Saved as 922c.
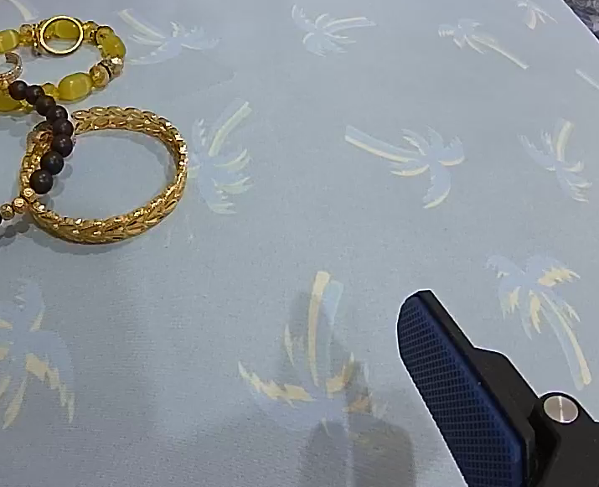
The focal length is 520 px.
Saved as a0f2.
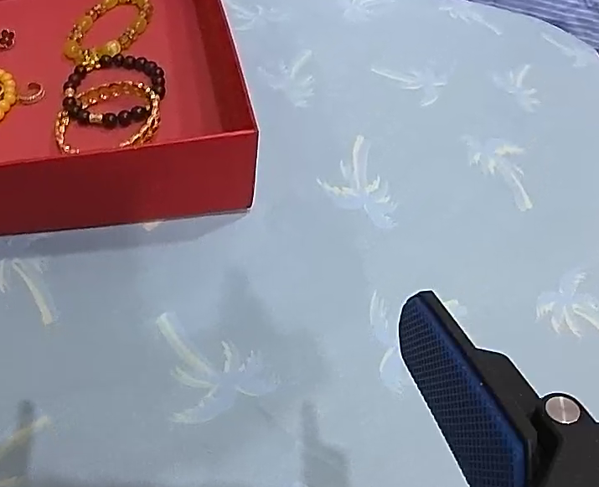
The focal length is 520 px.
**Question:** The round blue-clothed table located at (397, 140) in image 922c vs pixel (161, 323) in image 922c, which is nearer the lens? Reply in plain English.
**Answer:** Pixel (161, 323) in image 922c, it seems.

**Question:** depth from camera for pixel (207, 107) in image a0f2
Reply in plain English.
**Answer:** Looks like 27.8 cm.

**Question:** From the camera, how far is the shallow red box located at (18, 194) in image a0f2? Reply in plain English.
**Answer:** About 19.5 cm.

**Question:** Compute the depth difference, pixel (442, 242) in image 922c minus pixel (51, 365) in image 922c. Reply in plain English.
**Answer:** By about 5.2 cm.

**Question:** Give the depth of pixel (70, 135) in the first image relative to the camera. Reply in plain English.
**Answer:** Looks like 16.2 cm.

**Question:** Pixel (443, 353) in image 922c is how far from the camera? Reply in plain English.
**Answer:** The depth is 10.3 cm.

